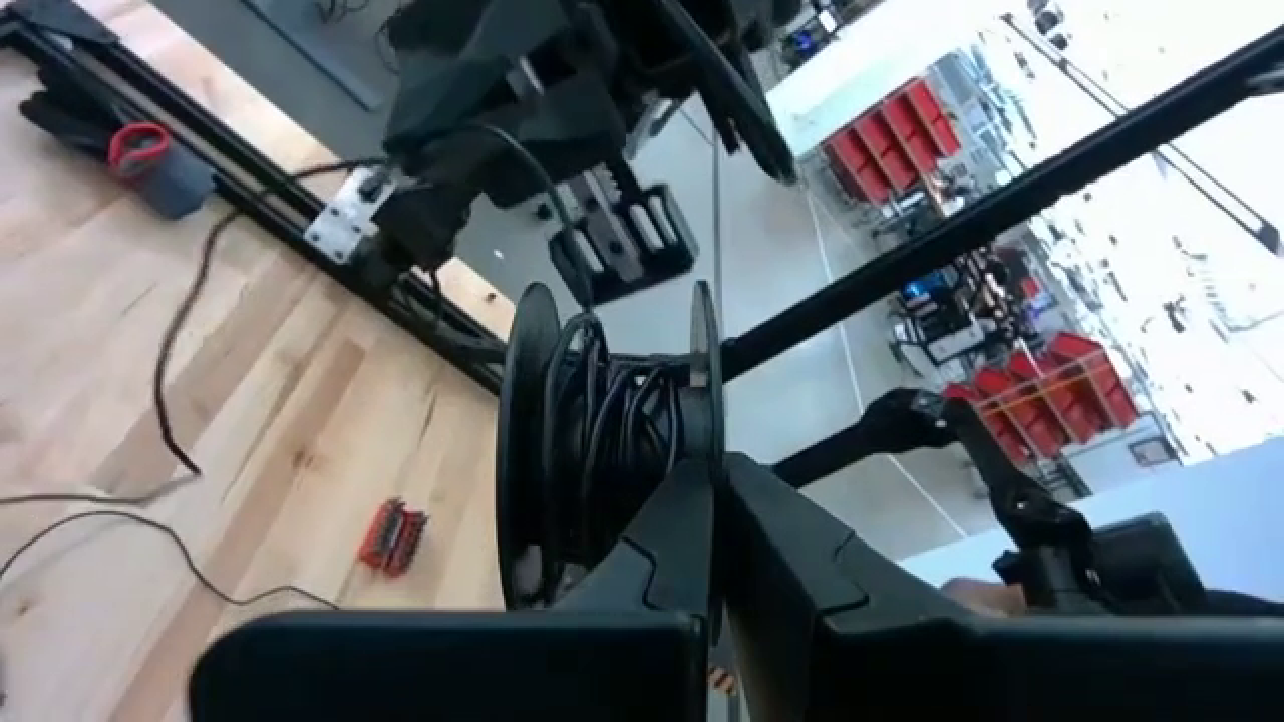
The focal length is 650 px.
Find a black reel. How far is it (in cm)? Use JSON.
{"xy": [608, 414], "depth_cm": 12.3}
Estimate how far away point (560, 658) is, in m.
0.035
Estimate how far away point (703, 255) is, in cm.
365.2
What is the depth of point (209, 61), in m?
0.742
